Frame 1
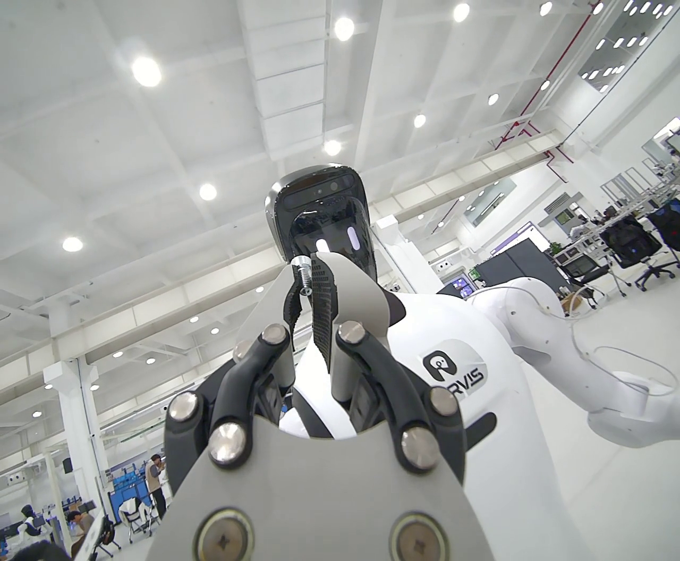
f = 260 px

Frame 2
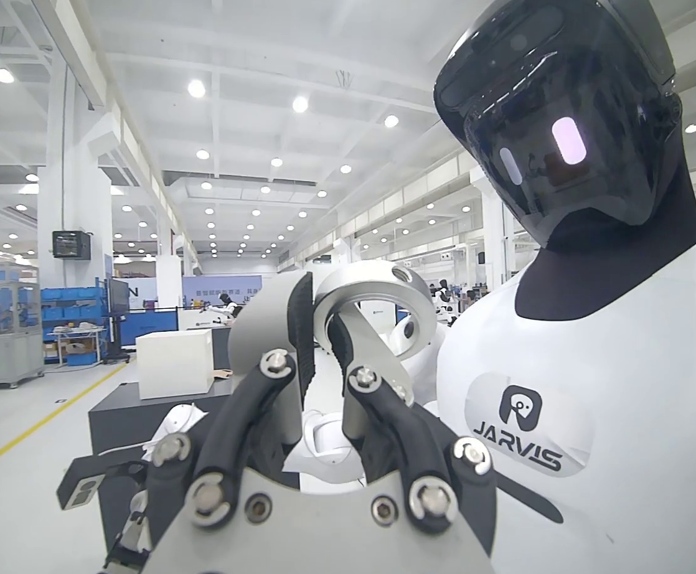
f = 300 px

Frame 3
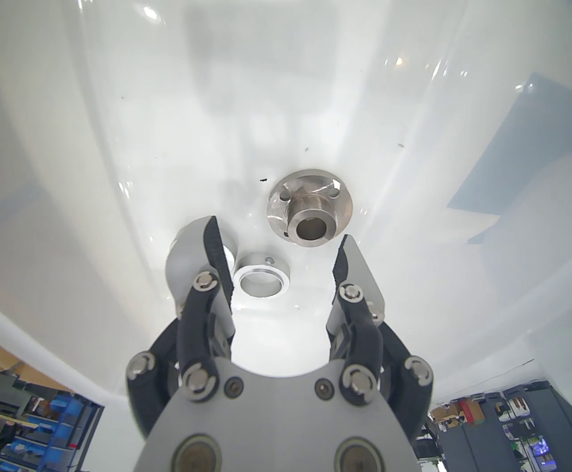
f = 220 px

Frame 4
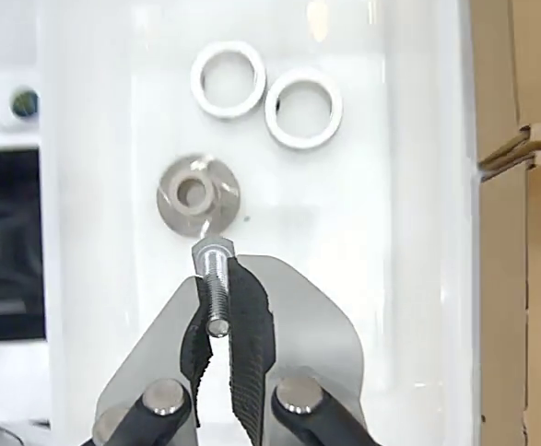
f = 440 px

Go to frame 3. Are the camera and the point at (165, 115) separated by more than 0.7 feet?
No
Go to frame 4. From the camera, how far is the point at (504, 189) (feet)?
The point at (504, 189) appears at a camera distance of 0.8 feet.
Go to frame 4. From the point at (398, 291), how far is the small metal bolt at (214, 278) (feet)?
As the crow flies, the point at (398, 291) to the small metal bolt at (214, 278) is 0.6 feet.
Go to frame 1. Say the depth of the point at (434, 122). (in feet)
The range from the camera to the point at (434, 122) is 16.0 feet.
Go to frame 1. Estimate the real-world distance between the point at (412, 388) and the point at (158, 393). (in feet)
As the crow flies, the point at (412, 388) to the point at (158, 393) is 25.3 feet.
